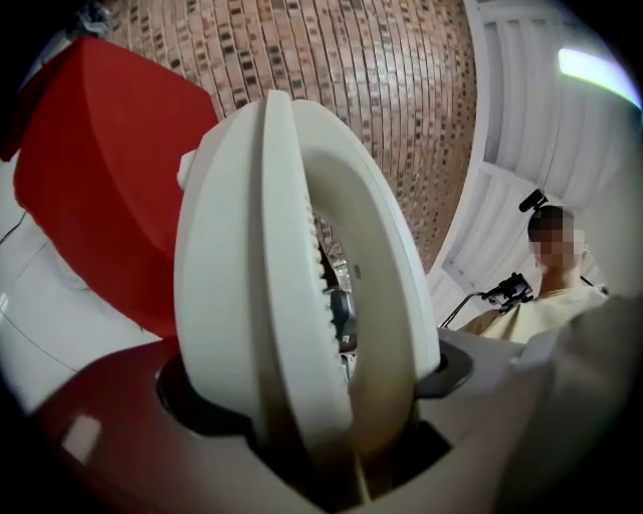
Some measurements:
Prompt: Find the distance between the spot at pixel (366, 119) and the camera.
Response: It's about 66.3 centimeters away.

